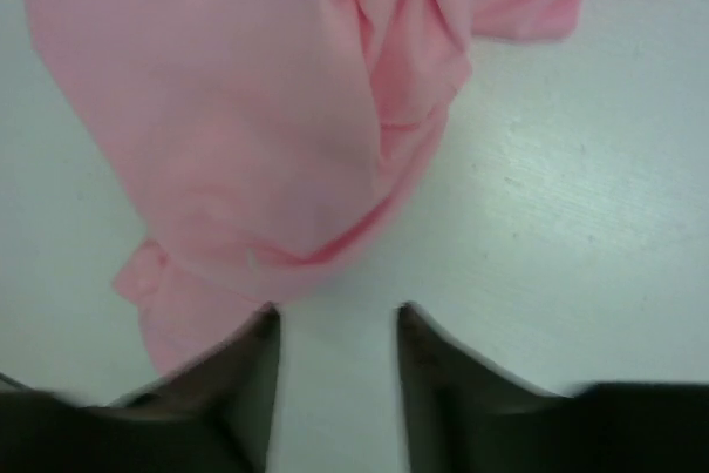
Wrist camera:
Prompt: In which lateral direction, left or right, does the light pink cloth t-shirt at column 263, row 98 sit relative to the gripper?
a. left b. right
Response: a.

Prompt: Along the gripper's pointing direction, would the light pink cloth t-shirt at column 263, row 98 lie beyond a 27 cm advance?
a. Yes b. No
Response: b.

